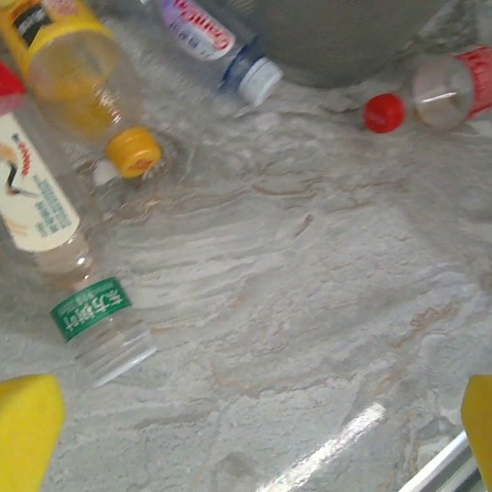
Query: If the orange bottle at column 68, row 62 were pushed directly away from the purple-labelled bottle at column 205, row 25, would it move to the left or right in the image?
Result: Left
Query: If this photo were rotated a quarter turn clockwise, would the purple-labelled bottle at column 205, row 25 end up above or below the small red-labelled bottle at column 451, row 86?
Result: Above
Query: Sharing only one half of the picture, left or right, which half would mostly show the small red-labelled bottle at column 451, row 86?
Result: Right
Query: Seen through the front of a slide of this image, which side holds the orange bottle at column 68, row 62, right or left?
Result: Left
